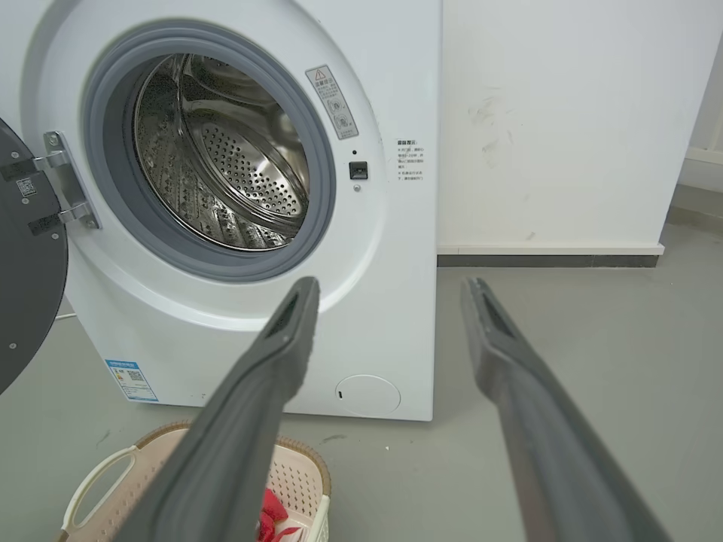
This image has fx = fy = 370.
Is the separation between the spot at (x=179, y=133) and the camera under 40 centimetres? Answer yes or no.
No.
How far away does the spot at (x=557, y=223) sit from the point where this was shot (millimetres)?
It's about 1031 millimetres away.
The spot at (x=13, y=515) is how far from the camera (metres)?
Looks like 0.616 metres.
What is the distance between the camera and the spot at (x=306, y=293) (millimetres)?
Maybe 105 millimetres.
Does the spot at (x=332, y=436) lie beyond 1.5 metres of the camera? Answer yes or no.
No.
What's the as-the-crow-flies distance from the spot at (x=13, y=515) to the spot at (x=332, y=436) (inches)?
It comes to 21.3 inches.
